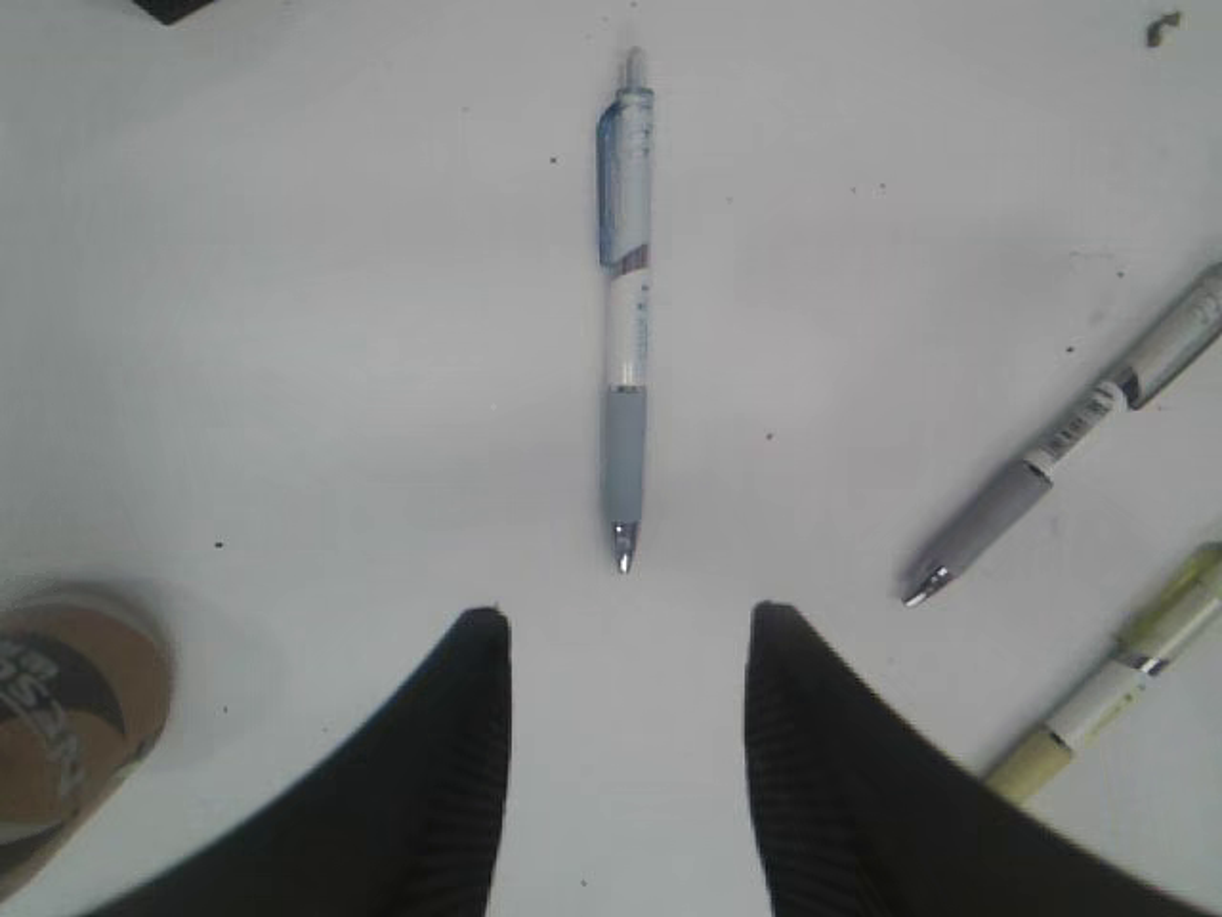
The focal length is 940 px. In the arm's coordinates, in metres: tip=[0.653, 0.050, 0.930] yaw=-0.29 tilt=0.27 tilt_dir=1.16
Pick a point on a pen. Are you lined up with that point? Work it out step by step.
Pen: at (625, 125)
Where the gripper would land: (604, 479)
Gap right in the image ≈ 0.005 m
Gap up in the image ≈ 0.101 m
Image right, in the arm's axes = (cos(yaw), sin(yaw)) = (cos(-0.29), sin(-0.29)) = (0.958, -0.286)
Image up, in the arm's axes = (-sin(yaw), cos(yaw)) = (0.286, 0.958)
Move = gap right × image right + gap up × image up = 0.005 × (0.958, -0.286) + 0.101 × (0.286, 0.958) = (0.034, 0.095) m
Target = tip + move = (0.653, 0.050) + (0.034, 0.095) = (0.687, 0.145) m
Distance to move = √(0.034² + 0.095²) = 0.101 m
Lined up (within 0.02 m)? 0.101 ≥ 0.02, so no
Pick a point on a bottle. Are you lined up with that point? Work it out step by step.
Bottle: at (83, 663)
Where the gripper would land: (604, 479)
Gap right in the image ≈ -0.134 m
Gap up in the image ≈ -0.042 m
Image right, in the arm's axes = (cos(yaw), sin(yaw)) = (cos(-0.29), sin(-0.29)) = (0.958, -0.286)
Image up, in the arm's axes = (-sin(yaw), cos(yaw)) = (0.286, 0.958)
Move = gap right × image right + gap up × image up = -0.134 × (0.958, -0.286) + (-0.042) × (0.286, 0.958) = (-0.140, -0.002) m
Target = tip + move = (0.653, 0.050) + (-0.140, -0.002) = (0.513, 0.048) m
Distance to move = √((-0.140)² + (-0.002)²) = 0.140 m
Lined up (within 0.02 m)? 0.140 ≥ 0.02, so no
